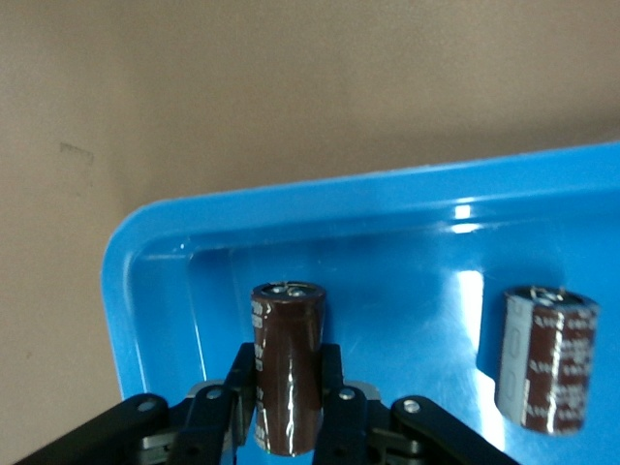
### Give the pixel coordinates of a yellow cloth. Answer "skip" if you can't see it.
skip

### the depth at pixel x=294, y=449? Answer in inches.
6 inches.

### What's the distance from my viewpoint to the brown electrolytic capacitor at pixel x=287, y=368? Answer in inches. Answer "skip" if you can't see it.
5 inches.

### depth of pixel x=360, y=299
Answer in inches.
6 inches.

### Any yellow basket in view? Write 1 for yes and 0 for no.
0

